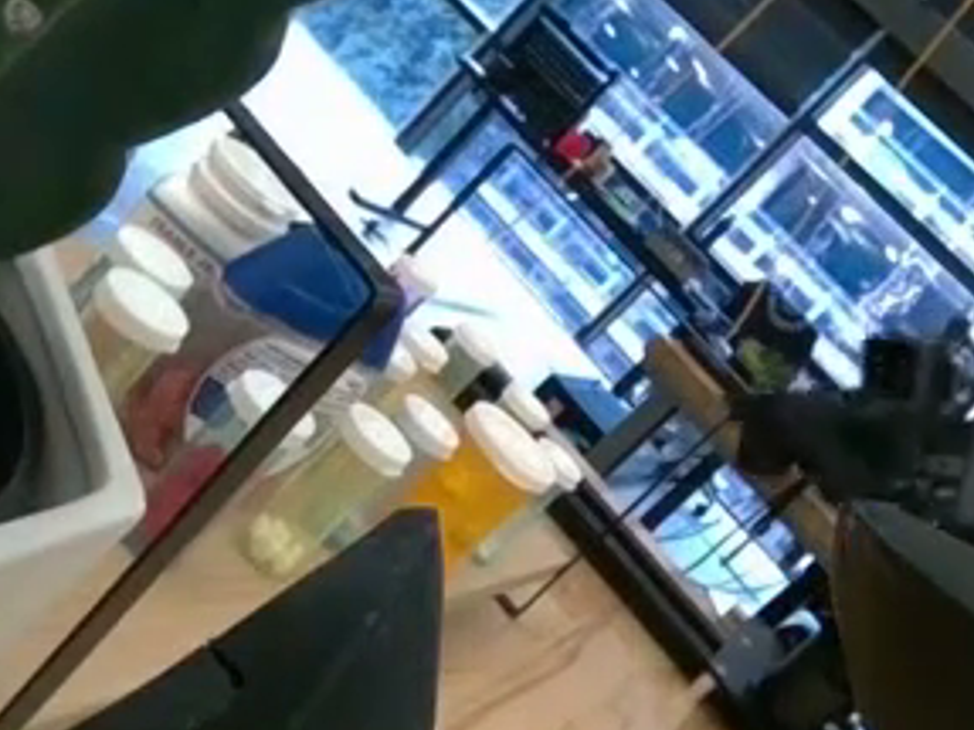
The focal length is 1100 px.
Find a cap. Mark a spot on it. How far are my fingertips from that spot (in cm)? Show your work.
Where the fingertips would meet: pixel (639, 556), depth ≈ 11.0 cm
Cap: pixel (130, 300), depth ≈ 29.0 cm
Forward = object depth - fingertip depth = 29.0 - 11.0 = 18.0 cm
Right of the fingertips ≈ -11.7 cm
Down from the fingertips ≈ -3.6 cm
Distance = √(forward² + right² + down²) = √(18.0² + (-11.7)² + (-3.6)²) = 21.8 cm
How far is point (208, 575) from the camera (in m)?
0.340
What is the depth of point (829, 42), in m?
4.530
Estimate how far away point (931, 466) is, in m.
0.602
